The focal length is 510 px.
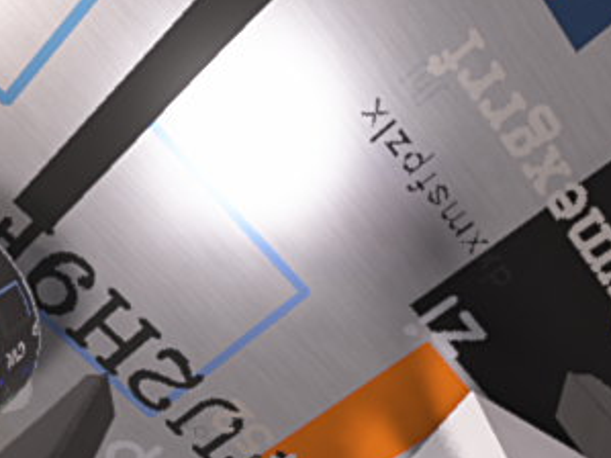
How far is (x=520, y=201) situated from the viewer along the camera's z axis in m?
0.16

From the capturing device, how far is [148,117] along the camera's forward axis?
15.4 centimetres

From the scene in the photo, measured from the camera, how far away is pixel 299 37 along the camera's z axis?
14.9 centimetres

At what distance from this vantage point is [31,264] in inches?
6.53

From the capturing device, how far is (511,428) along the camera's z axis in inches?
6.39
